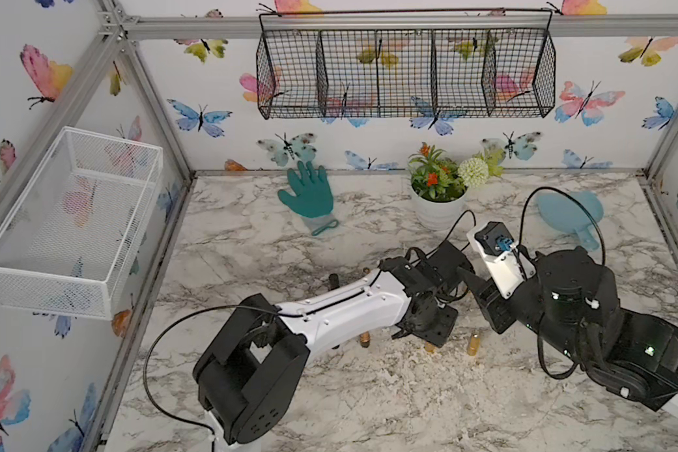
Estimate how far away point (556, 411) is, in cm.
86.4
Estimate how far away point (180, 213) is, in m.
1.212
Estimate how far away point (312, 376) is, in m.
0.902
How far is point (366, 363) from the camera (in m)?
0.923
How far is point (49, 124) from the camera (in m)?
0.758
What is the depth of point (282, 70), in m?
1.010
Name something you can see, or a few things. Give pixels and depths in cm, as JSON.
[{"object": "artificial flower plant", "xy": [434, 176], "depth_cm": 100.0}, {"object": "white flower pot", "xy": [439, 215], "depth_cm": 107.4}]
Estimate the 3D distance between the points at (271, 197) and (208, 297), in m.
0.295
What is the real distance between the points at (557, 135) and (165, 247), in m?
0.964
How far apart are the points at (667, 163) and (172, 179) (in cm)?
123.1
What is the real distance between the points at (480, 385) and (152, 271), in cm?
75.7
